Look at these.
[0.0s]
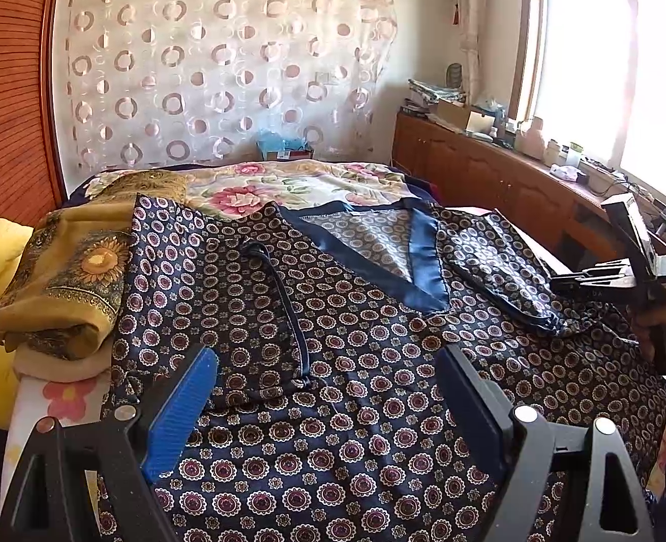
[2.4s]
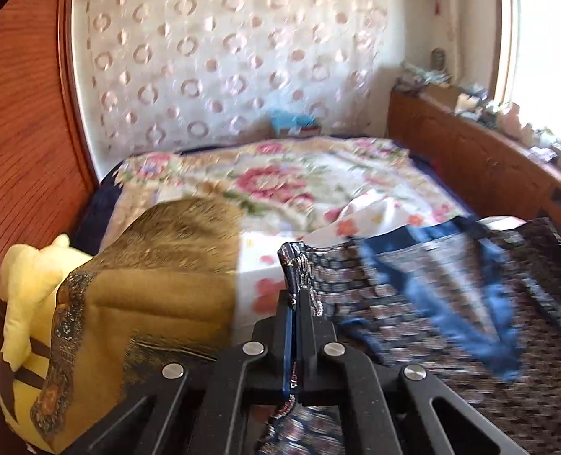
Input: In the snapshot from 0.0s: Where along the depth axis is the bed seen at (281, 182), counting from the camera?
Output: About 47.9 inches.
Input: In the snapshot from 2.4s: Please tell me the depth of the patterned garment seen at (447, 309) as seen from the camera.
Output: Its depth is about 8.7 inches.
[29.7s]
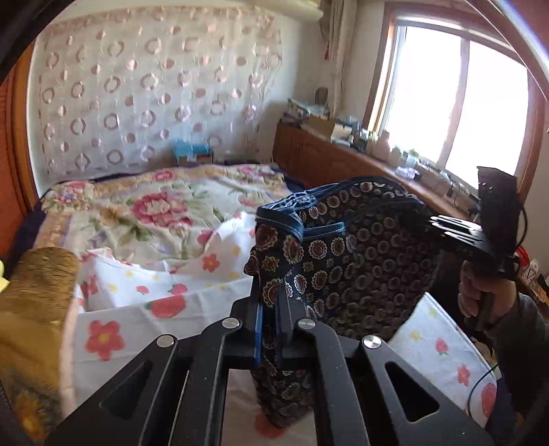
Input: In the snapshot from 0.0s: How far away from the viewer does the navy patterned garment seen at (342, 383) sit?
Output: Somewhere near 8.3 inches.
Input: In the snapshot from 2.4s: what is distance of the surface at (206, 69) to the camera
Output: Somewhere near 57.4 inches.
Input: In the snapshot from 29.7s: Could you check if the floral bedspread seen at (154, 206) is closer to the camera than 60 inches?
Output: yes
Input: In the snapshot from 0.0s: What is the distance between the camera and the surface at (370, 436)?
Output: Somewhere near 7.0 inches.
